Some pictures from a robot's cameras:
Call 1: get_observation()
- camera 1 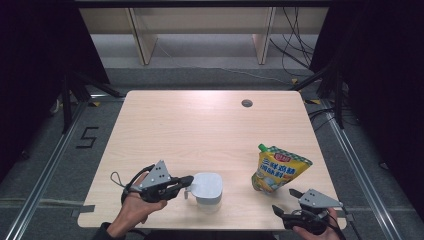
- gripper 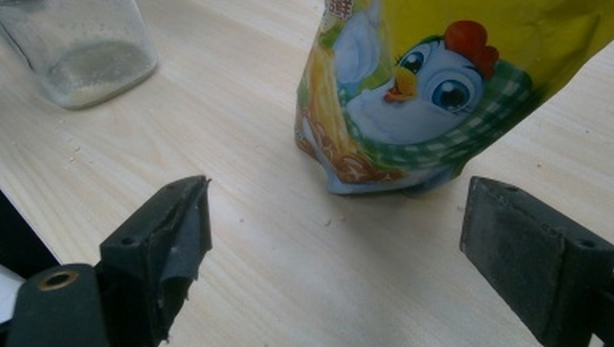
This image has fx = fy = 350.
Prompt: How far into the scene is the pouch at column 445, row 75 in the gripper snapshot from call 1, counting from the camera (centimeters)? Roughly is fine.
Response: 10 cm from the camera.

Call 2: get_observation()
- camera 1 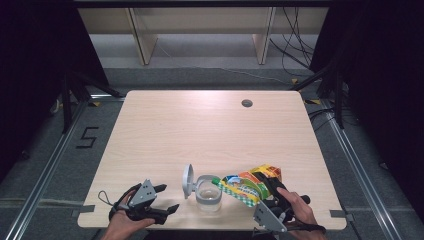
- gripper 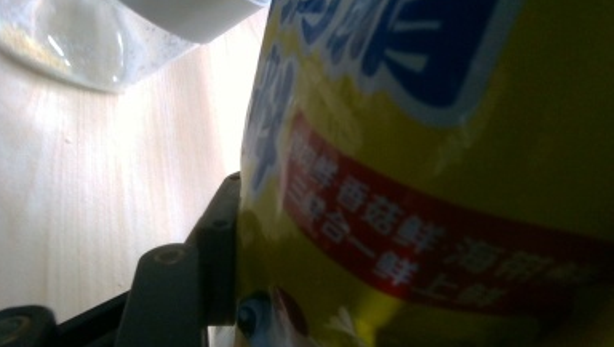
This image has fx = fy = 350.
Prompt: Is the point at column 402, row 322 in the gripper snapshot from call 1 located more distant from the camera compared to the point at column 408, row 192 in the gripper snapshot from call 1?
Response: no

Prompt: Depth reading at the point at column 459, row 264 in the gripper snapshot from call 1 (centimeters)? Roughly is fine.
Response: The point at column 459, row 264 in the gripper snapshot from call 1 sits about 15 cm away.

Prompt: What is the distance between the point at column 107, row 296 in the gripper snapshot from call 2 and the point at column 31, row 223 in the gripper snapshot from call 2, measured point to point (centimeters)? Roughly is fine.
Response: They're about 5 cm apart.

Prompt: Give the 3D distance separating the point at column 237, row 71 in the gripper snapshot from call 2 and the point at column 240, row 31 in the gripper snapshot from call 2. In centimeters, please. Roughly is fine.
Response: approx 5 cm

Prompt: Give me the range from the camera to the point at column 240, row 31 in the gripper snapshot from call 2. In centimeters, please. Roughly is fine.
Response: I'd say 32 cm.

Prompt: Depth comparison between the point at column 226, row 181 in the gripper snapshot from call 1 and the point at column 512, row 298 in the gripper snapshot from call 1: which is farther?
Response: The point at column 226, row 181 in the gripper snapshot from call 1.

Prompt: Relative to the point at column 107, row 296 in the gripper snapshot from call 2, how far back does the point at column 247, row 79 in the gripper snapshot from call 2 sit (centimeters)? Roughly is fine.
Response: About 15 cm.

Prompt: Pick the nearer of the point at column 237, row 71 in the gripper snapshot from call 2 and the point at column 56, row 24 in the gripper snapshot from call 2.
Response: the point at column 56, row 24 in the gripper snapshot from call 2

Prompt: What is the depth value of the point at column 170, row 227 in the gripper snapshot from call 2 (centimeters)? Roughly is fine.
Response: The point at column 170, row 227 in the gripper snapshot from call 2 sits about 20 cm away.

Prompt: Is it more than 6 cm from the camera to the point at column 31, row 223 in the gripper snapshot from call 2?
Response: yes

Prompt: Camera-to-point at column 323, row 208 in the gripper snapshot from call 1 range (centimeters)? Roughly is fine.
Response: The camera is 16 cm from the point at column 323, row 208 in the gripper snapshot from call 1.

